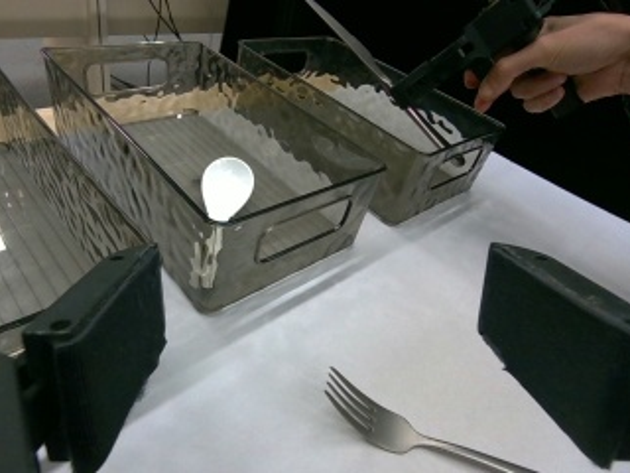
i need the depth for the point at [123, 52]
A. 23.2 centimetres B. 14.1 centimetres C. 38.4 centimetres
C

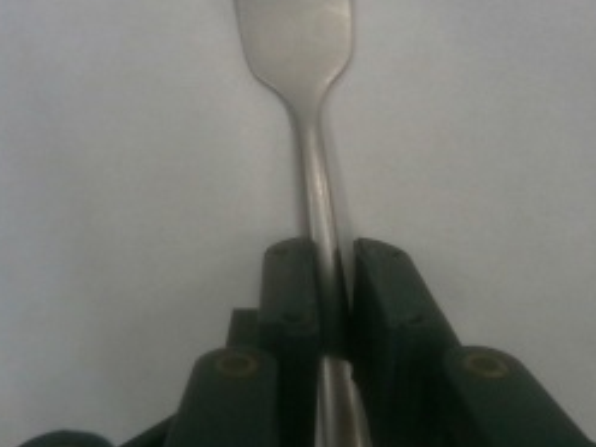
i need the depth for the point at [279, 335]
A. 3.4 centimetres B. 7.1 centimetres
B

